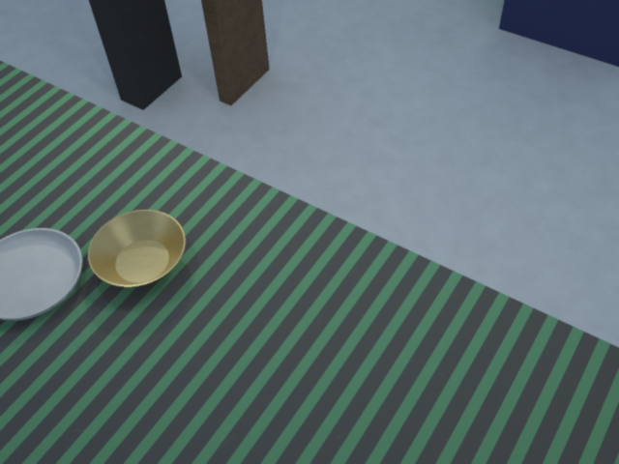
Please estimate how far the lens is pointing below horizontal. approximately 51°
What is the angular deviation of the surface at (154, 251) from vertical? approximately 90°
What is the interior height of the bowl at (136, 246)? approximately 3.8 cm
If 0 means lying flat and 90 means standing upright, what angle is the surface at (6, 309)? approximately 2°
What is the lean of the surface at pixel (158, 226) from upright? approximately 40°
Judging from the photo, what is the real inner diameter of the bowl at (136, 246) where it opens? approximately 14.8 cm
